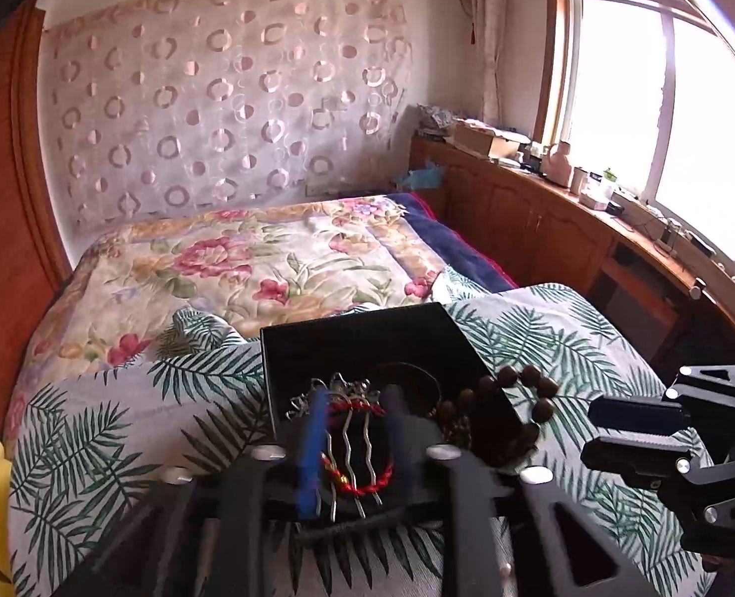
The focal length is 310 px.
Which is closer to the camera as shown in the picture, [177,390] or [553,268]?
[177,390]

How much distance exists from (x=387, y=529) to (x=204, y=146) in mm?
1924

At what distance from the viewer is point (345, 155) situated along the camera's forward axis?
1.841m

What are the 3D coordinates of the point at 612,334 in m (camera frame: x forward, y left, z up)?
(0.299, -0.316, -0.039)

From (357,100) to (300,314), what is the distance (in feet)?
5.270

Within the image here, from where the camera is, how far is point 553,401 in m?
0.221

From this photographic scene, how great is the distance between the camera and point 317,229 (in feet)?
3.553

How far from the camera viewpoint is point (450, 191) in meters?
1.759

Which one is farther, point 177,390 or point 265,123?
point 265,123

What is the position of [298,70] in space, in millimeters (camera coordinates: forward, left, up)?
(1405, 384, 1351)

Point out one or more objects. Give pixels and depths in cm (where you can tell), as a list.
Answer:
- red cord bracelet [367,482]
- wavy metal hairpin [347,442]: 16.8 cm
- brown bead bracelet [522,377]

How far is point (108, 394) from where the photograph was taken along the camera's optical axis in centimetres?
17.9

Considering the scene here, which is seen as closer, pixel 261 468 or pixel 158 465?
pixel 261 468

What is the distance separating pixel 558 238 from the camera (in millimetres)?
1165

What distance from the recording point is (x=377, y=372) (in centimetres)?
22.1

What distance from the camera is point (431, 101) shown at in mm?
1824

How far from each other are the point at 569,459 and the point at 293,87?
6.474 ft

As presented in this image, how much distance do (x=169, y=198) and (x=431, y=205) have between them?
1601 mm
